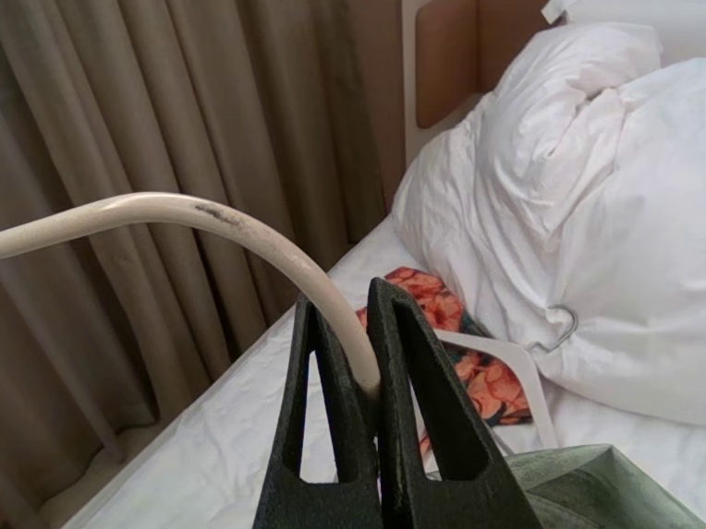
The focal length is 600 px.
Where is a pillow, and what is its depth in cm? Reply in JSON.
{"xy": [665, 206], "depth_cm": 85.9}
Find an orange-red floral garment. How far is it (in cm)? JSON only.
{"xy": [489, 379], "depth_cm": 102.4}
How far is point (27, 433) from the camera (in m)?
1.728
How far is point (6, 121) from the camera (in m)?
1.481
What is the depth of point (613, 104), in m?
0.986
